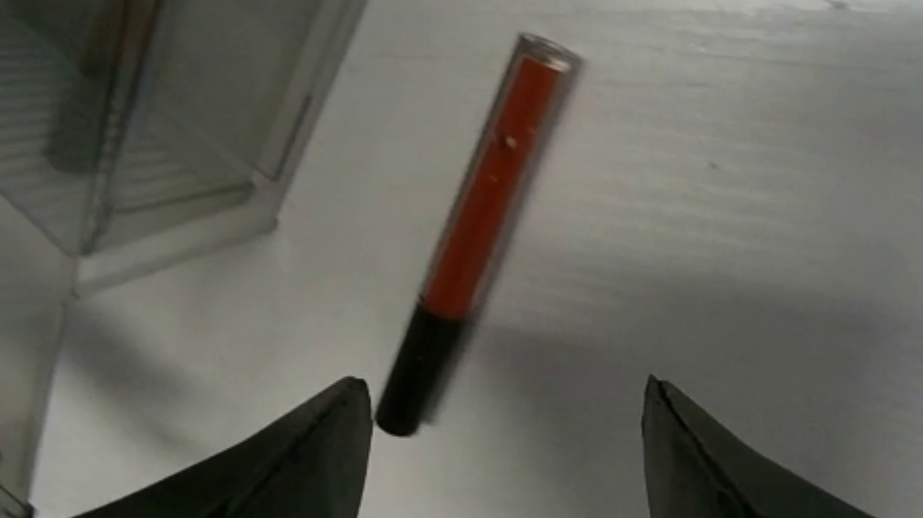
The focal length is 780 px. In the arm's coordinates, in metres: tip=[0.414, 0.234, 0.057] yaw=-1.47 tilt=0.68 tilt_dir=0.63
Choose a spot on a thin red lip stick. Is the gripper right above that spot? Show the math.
Thin red lip stick: pixel (541, 72)
Going straight down, the gripper lands at: (577, 334)
Error right in the image ≈ -0.006 m
Error up in the image ≈ 0.060 m
Image right, in the arm's axes = (cos(yaw), sin(yaw)) = (cos(-1.47), sin(-1.47)) = (0.101, -0.995)
Image up, in the arm's axes = (-sin(yaw), cos(yaw)) = (0.995, 0.101)
Move = error right × image right + error up × image up = -0.006 × (0.101, -0.995) + 0.060 × (0.995, 0.101) = (0.059, 0.012) m
New position = tip + move = (0.414, 0.234) + (0.059, 0.012) = (0.473, 0.246) m
Distance to move = √(0.059² + 0.012²) = 0.060 m
Lined up (within 0.02 m)? 0.060 ≥ 0.02, so no
